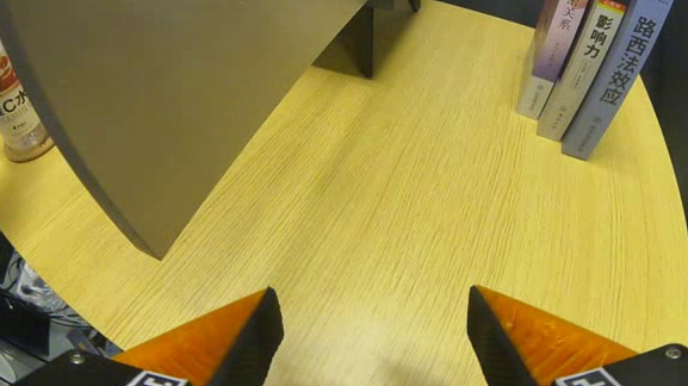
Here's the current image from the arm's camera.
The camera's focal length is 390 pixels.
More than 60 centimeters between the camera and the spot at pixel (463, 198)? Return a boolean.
False

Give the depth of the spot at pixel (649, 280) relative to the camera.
Around 25.0 centimeters

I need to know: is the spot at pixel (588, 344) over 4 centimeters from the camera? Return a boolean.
True

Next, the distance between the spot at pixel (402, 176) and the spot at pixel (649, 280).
Around 25.7 centimeters

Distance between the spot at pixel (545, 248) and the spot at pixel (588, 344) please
Around 21.3 centimeters

